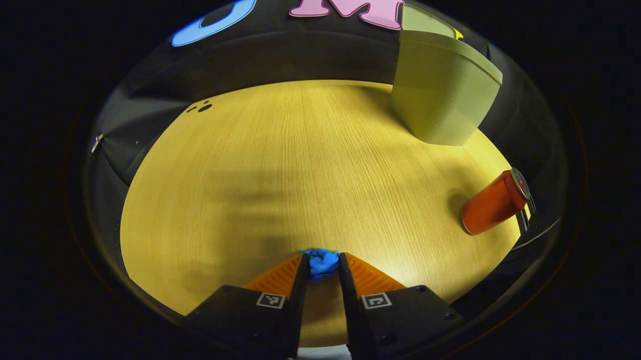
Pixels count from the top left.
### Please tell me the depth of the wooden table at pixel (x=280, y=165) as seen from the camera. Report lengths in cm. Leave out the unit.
21.5

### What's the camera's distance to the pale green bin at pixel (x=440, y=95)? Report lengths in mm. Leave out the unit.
170

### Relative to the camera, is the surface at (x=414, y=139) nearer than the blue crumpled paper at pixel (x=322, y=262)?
no

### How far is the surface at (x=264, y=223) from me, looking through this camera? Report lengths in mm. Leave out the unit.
165

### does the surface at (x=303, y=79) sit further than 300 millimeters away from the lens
yes

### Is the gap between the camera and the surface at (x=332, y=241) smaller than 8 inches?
yes

